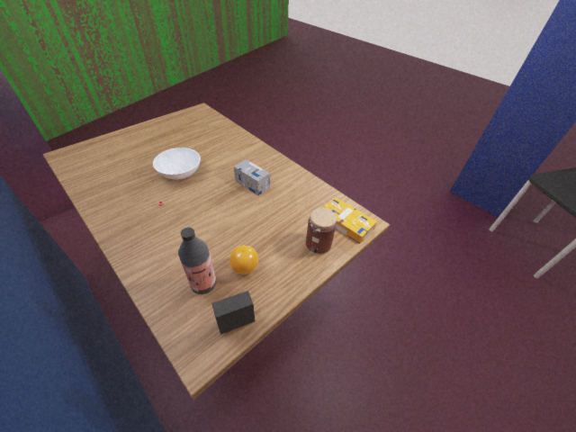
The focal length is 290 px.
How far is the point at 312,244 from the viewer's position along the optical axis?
2.848 feet

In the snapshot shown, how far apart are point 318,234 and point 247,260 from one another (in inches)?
8.20

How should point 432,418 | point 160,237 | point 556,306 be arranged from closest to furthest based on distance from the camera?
1. point 160,237
2. point 432,418
3. point 556,306

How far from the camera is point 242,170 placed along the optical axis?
1.054m

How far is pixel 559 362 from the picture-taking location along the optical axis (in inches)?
55.79

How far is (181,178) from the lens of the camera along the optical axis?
1.087 m

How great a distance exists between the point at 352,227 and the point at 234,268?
0.389 metres

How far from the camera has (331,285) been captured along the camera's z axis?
166.2cm

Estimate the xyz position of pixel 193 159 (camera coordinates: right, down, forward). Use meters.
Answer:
(-0.378, -0.224, 1.166)

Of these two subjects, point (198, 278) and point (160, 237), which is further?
point (160, 237)

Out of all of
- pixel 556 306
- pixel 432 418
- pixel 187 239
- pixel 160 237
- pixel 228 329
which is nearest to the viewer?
pixel 187 239

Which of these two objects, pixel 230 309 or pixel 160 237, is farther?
pixel 160 237

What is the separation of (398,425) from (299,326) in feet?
1.886

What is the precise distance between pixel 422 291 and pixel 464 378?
1.479 ft

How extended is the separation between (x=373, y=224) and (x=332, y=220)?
0.189 metres

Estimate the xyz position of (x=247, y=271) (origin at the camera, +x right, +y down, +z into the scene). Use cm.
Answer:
(-10.9, 15.1, 79.9)

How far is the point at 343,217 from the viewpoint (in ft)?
3.143

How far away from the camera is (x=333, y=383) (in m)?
1.314

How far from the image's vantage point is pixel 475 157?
2019 millimetres

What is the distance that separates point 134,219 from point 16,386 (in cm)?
62.4

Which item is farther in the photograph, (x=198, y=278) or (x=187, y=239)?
(x=198, y=278)

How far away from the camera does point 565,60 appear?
148.6cm

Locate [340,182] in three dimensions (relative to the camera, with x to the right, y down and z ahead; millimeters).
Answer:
(416, -267, 2314)
